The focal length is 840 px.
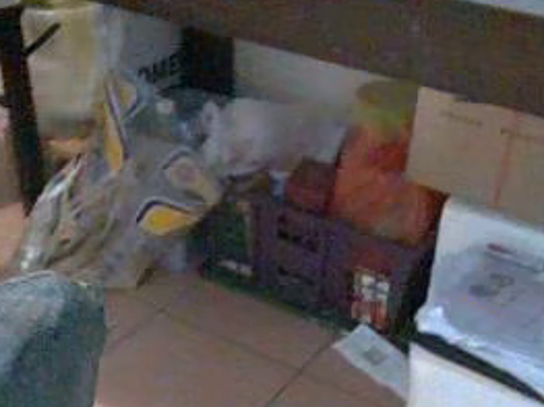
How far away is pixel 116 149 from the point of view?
125.4 cm

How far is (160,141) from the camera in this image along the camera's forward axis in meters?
1.313

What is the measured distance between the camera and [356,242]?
4.101 ft

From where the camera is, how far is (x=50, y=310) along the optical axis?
82 millimetres

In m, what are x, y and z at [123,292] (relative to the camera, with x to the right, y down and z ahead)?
(-0.244, 0.147, 1.395)

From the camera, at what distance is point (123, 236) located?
130.4cm

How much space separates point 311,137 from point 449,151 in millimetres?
331

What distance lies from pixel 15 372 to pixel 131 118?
1.244 m

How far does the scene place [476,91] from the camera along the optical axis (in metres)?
0.619

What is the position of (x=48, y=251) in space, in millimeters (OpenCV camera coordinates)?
(-352, 76, 1351)

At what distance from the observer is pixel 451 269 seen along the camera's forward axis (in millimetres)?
1023

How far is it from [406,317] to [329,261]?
145 mm

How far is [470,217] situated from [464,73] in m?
0.519

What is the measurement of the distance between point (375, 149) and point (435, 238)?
0.155 metres

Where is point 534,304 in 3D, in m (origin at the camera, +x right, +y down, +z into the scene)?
(0.304, 0.116, 0.955)

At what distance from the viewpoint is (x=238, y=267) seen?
4.614 ft

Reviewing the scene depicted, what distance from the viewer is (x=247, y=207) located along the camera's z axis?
1347 millimetres
